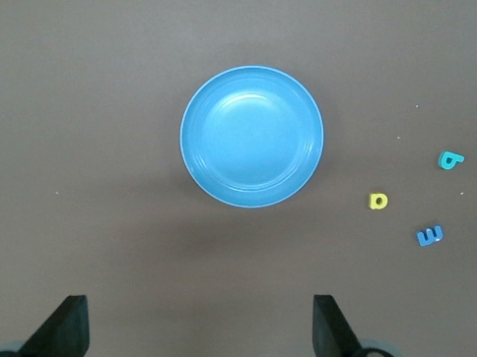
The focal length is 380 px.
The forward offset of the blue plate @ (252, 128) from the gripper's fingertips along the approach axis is 38 cm.
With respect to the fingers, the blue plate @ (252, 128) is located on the right.
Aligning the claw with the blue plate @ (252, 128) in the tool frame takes 5 cm right and 7 cm up.
